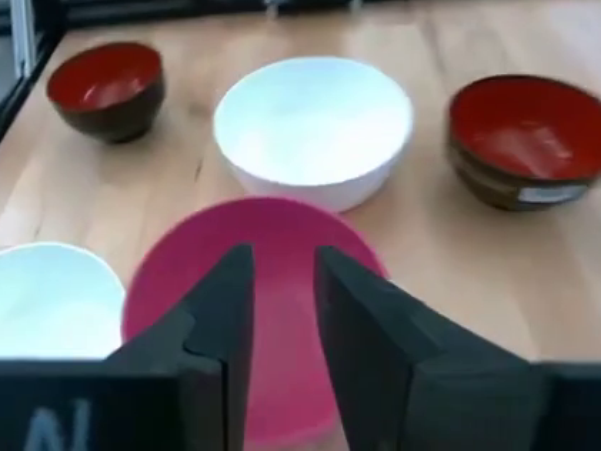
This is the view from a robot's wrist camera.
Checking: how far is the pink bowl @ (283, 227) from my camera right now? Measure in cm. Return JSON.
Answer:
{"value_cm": 31.0}
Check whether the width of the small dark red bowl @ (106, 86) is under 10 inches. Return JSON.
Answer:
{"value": true}
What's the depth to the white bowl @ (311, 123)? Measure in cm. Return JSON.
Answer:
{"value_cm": 45.0}
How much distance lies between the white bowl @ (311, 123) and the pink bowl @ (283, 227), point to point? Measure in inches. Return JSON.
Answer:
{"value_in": 6.8}
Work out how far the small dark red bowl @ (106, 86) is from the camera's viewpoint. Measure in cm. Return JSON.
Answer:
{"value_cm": 48.0}
